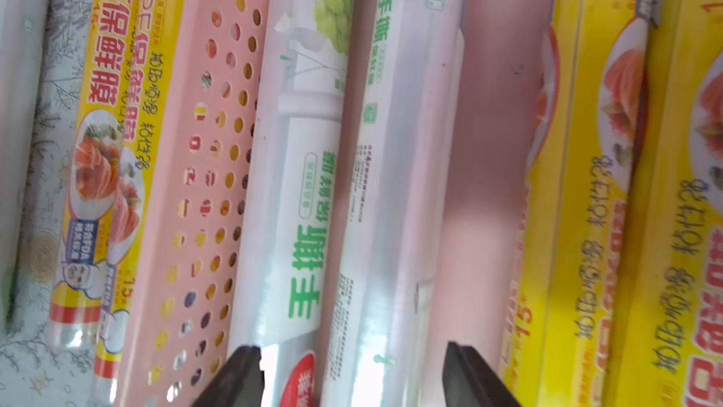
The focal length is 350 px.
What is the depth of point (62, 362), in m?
0.276
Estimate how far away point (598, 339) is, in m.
0.143
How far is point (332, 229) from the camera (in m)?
0.219
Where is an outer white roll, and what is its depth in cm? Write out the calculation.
Pixel: (305, 65)
Edges: (248, 180), (332, 188)
Size in the image = √((332 - 248)² + (188 - 180)²) = 84 px
Physical size ≈ 4.6 cm
Distance from the camera = focal length × physical size / size in the image = 350 × 4.6 / 84 = 19.2 cm
